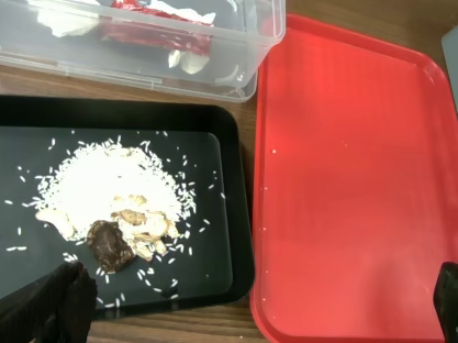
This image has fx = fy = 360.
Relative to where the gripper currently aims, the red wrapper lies 119 millimeters to the left and 31 millimeters up.
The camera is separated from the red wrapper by 315 millimeters.
